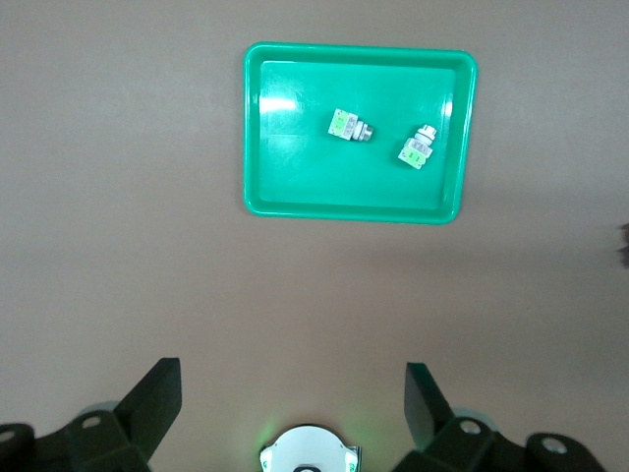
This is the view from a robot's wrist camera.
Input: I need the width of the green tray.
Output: 0.337 m
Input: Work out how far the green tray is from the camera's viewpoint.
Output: 0.607 m
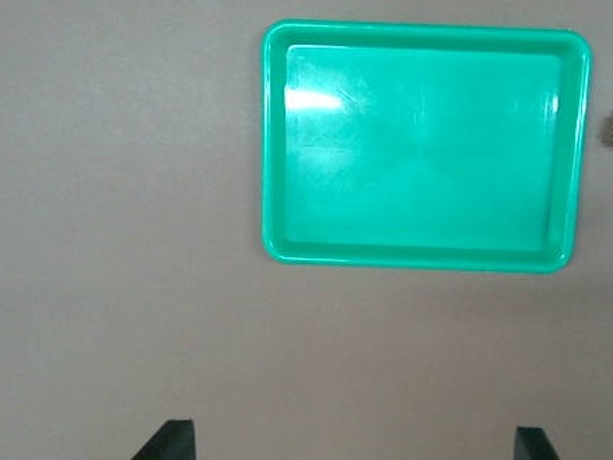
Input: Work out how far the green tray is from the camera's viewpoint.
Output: 0.592 m
